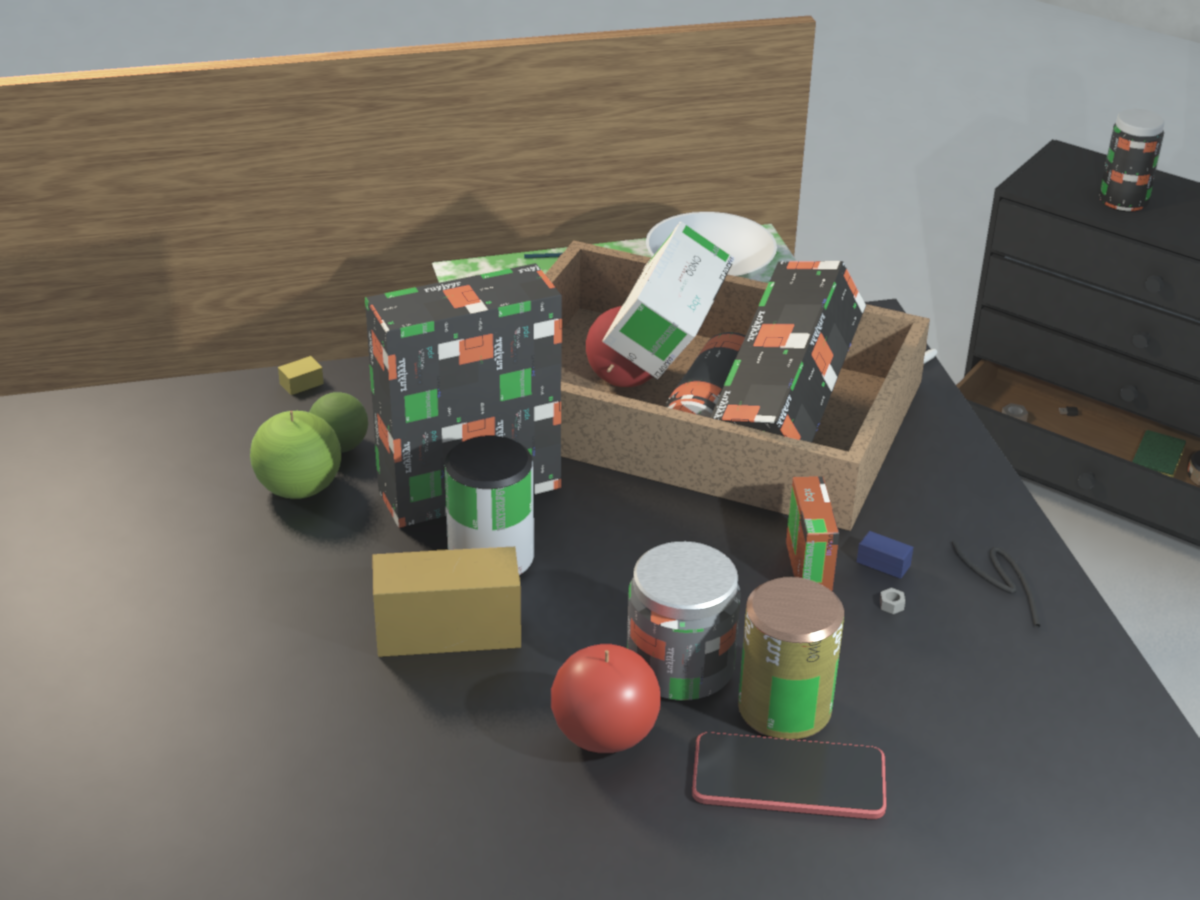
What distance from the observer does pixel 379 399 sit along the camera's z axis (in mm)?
1557

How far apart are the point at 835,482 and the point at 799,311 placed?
0.562ft

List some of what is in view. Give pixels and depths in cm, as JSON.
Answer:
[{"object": "block", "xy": [884, 554], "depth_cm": 155.3}]

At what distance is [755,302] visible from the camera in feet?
5.948

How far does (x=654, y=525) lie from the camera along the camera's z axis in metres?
1.613

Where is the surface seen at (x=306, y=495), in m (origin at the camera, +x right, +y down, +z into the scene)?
(-0.264, 0.041, 1.616)

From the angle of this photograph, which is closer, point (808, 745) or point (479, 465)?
point (808, 745)

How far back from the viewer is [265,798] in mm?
1342

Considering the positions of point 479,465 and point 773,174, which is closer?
point 479,465

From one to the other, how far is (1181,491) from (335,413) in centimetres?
167.6

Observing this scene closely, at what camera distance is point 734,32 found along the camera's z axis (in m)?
2.098

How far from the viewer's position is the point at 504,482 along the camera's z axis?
58.36 inches

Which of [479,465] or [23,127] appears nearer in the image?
[479,465]

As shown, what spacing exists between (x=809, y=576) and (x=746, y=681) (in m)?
0.160

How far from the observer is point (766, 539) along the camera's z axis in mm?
1600

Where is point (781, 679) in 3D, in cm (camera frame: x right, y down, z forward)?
(13.8, 17.4, 135.9)

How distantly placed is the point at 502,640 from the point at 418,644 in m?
0.069

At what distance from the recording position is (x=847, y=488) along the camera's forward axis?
62.41 inches
